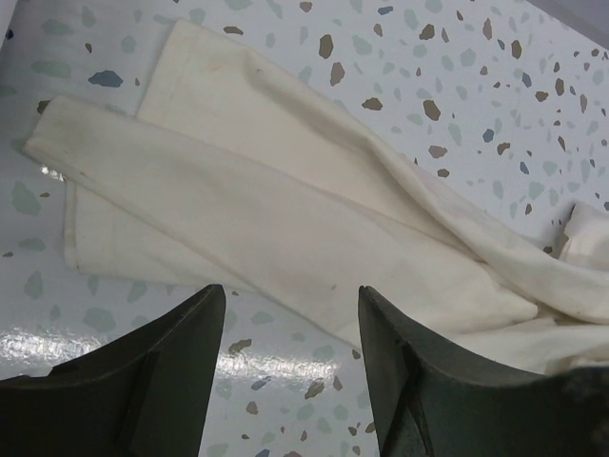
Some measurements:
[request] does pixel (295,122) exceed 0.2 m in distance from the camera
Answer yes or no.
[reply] yes
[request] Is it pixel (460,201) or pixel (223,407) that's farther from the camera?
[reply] pixel (460,201)
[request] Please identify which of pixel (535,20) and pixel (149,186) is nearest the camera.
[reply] pixel (149,186)
